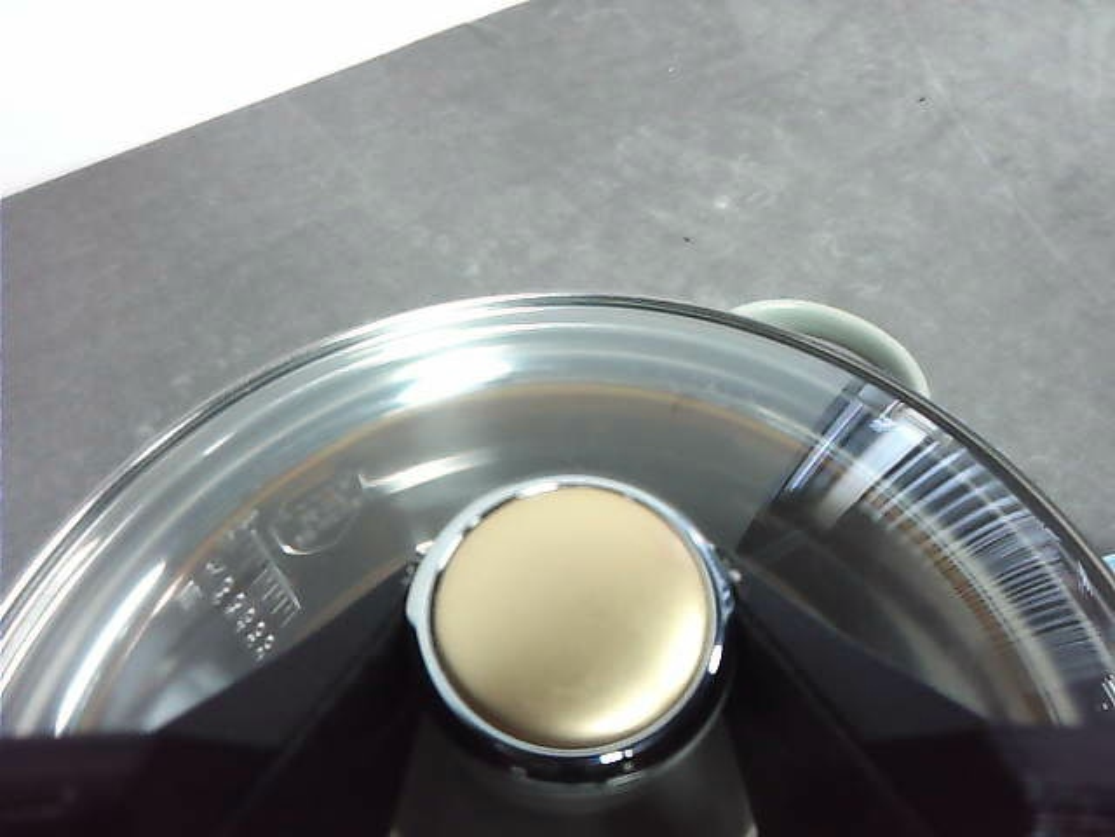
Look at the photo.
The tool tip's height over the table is 177 millimeters.
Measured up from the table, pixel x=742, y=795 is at 173 millimeters.
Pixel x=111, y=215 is 0 millimeters above the table.
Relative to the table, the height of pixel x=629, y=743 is 203 millimeters.
